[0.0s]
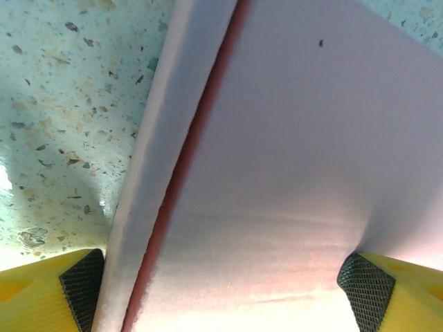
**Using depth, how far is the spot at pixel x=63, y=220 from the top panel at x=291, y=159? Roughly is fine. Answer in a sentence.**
The distance of the spot at pixel x=63, y=220 from the top panel at x=291, y=159 is about 3 in.

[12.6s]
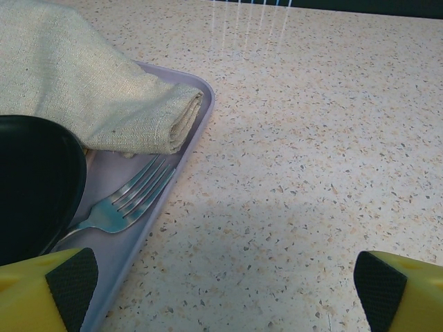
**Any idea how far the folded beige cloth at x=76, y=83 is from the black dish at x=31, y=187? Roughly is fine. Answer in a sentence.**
The distance from the folded beige cloth at x=76, y=83 to the black dish at x=31, y=187 is 3 in.

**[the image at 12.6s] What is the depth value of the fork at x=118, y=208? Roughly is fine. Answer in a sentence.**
The range from the camera to the fork at x=118, y=208 is 7 in.

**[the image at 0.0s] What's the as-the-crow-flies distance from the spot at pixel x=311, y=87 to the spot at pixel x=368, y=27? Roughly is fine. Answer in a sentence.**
Measured point to point, the spot at pixel x=311, y=87 and the spot at pixel x=368, y=27 are 1 in apart.

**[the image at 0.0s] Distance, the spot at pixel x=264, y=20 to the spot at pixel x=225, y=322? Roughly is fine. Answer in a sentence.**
The Euclidean distance from the spot at pixel x=264, y=20 to the spot at pixel x=225, y=322 measures 5 in.

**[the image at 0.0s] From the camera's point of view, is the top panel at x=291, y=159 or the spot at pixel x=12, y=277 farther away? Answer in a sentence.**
Of the spot at pixel x=12, y=277 and the top panel at x=291, y=159, the more distant from the viewpoint is the top panel at x=291, y=159.

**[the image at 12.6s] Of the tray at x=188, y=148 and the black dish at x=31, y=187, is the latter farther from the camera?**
No

